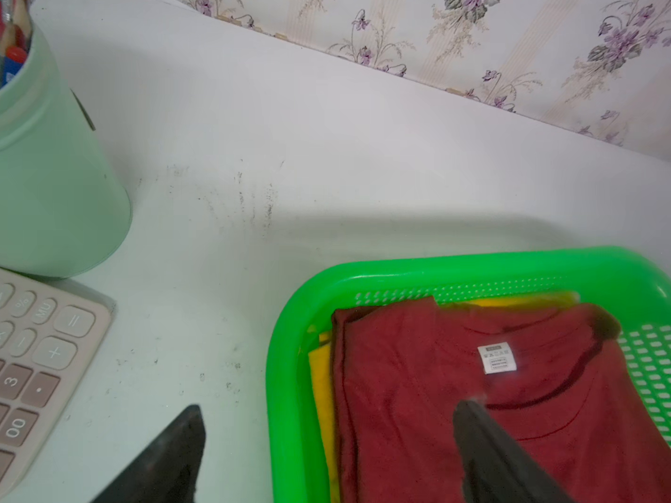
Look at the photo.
1. Say the depth of the mustard yellow tee near 320,390. In inches, please. Answer in JSON.
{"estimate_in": 9.6}
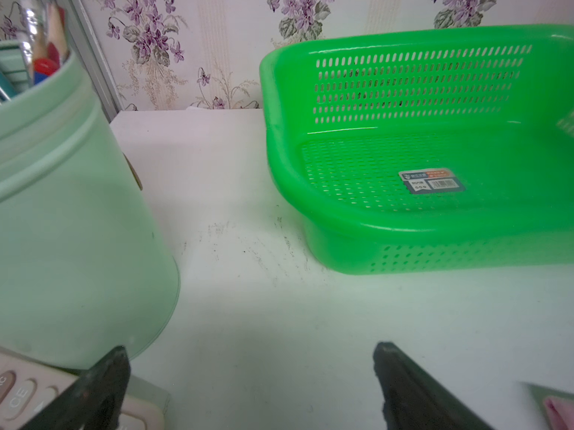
2. Say the depth of the sticker near 432,182. In inches, please. Answer in JSON.
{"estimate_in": 11.3}
